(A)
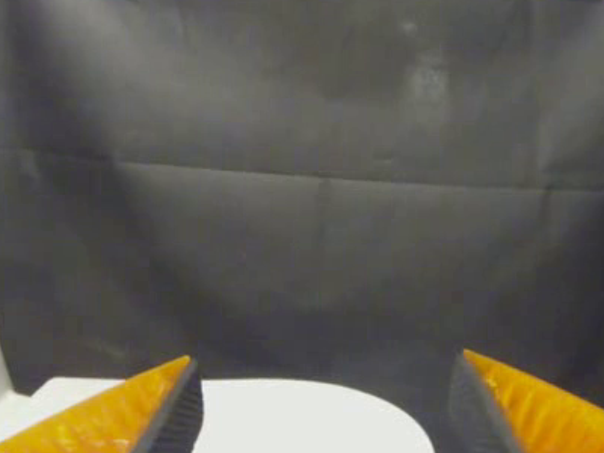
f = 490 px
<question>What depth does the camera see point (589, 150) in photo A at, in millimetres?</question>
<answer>The distance between the camera and point (589, 150) in photo A comes out to 700 mm.</answer>
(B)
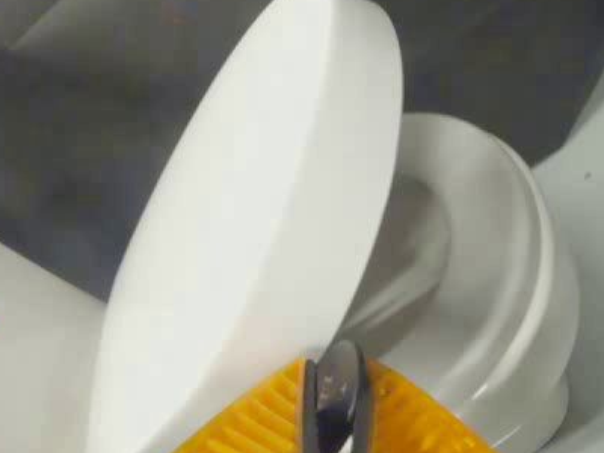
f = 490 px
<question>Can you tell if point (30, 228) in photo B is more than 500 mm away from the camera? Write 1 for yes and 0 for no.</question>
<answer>1</answer>
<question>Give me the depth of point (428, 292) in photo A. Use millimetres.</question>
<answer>Along the camera's viewing axis, point (428, 292) in photo A is 726 mm out.</answer>
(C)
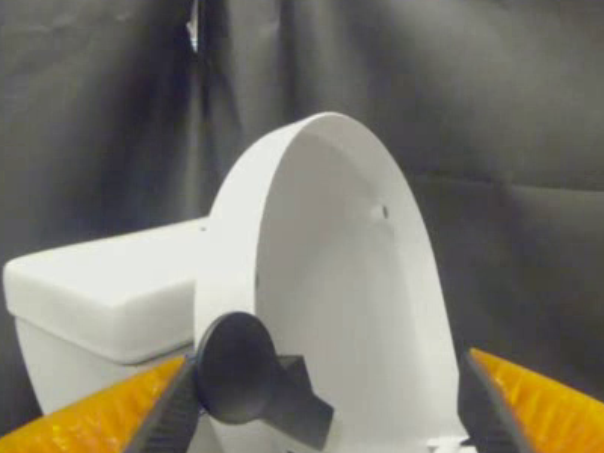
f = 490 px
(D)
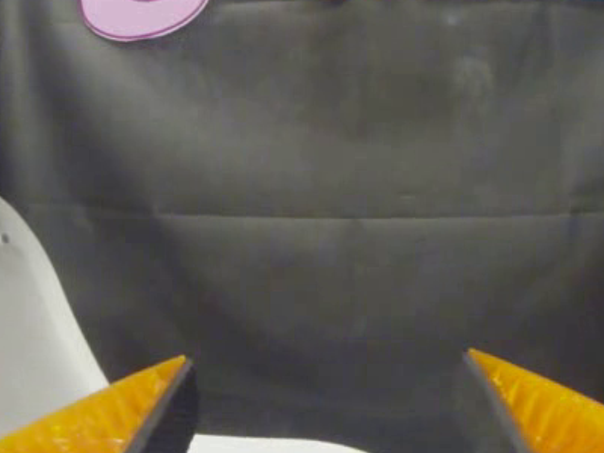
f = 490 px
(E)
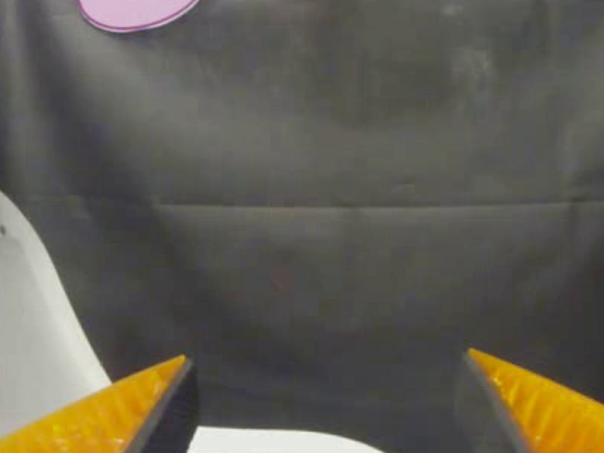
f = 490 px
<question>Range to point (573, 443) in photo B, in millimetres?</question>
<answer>From where the picture was taken, point (573, 443) in photo B is about 426 mm away.</answer>
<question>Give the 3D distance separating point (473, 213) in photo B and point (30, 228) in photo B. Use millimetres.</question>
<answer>Measured in 3D, the distance from point (473, 213) in photo B to point (30, 228) in photo B is 759 mm.</answer>
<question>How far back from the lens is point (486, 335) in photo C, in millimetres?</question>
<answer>Seen from the camera, point (486, 335) in photo C lies at a depth of 714 mm.</answer>
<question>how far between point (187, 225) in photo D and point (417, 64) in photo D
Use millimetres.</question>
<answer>The direct distance between point (187, 225) in photo D and point (417, 64) in photo D works out to 464 mm.</answer>
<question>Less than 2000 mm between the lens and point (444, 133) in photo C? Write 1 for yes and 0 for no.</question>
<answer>1</answer>
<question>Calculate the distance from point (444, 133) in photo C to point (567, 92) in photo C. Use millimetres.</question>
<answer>The distance of point (444, 133) in photo C from point (567, 92) in photo C is about 193 mm.</answer>
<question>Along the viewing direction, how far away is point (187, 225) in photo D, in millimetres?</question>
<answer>The distance between the lens and point (187, 225) in photo D is 789 mm.</answer>
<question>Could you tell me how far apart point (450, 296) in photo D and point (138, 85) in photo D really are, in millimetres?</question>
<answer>The segment joining point (450, 296) in photo D and point (138, 85) in photo D has a length of 643 mm.</answer>
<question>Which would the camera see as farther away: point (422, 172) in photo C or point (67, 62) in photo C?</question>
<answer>In terms of distance to the camera, between point (422, 172) in photo C and point (67, 62) in photo C the larger belongs to point (422, 172) in photo C.</answer>
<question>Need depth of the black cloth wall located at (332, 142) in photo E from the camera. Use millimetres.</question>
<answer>The range from the camera to the black cloth wall located at (332, 142) in photo E is 728 mm.</answer>
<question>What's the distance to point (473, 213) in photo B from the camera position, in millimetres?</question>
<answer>In camera coordinates, point (473, 213) in photo B has a depth of 311 mm.</answer>
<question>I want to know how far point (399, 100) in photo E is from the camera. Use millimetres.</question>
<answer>Judging by eye, point (399, 100) in photo E is 700 mm from the camera.</answer>
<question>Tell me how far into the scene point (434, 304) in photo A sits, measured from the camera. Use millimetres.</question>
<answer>The distance between the camera and point (434, 304) in photo A comes out to 729 mm.</answer>
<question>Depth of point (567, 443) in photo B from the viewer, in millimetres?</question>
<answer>The camera is separated from point (567, 443) in photo B by 431 mm.</answer>
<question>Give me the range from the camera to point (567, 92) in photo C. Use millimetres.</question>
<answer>Seen from the camera, point (567, 92) in photo C lies at a depth of 581 mm.</answer>
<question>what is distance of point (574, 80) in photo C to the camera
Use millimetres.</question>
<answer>Judging by eye, point (574, 80) in photo C is 572 mm from the camera.</answer>
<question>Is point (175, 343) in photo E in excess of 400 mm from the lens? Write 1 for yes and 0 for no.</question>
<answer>1</answer>
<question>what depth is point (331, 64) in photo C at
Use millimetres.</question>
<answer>In camera coordinates, point (331, 64) in photo C has a depth of 752 mm.</answer>
